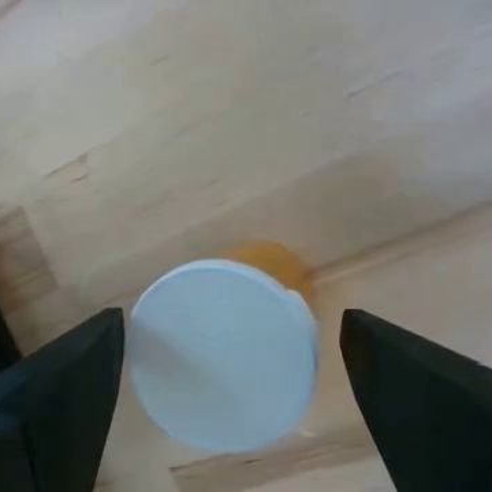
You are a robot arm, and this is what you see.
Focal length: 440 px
- Please check if the yellow bottle's width goes beyond 10 centimetres. (yes/no)
- no
